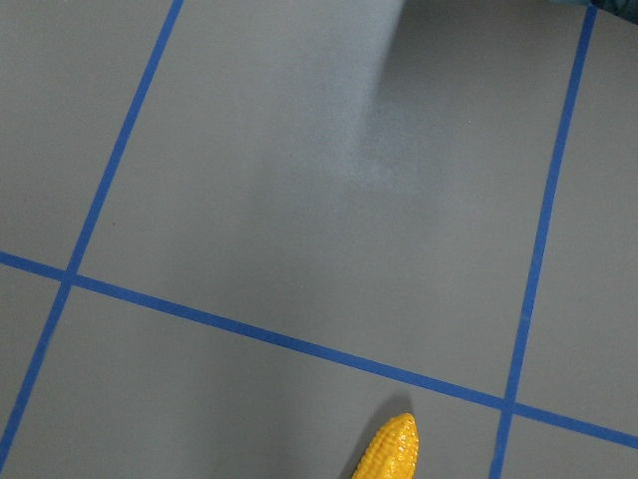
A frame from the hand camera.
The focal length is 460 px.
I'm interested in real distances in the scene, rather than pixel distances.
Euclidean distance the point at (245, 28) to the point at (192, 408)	14 in
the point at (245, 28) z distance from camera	18 in
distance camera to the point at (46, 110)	17 in
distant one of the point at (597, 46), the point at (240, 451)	The point at (597, 46)
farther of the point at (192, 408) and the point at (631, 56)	The point at (631, 56)
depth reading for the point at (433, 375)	16 in
